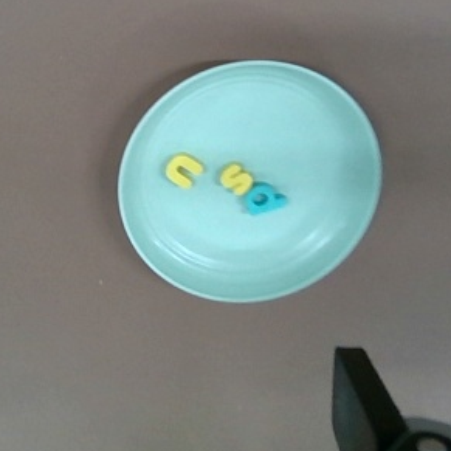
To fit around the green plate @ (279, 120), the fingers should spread 7.8 inches.
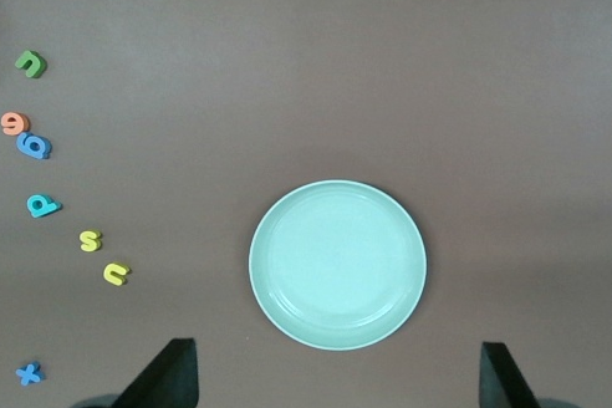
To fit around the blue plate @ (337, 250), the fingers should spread 7.8 inches.
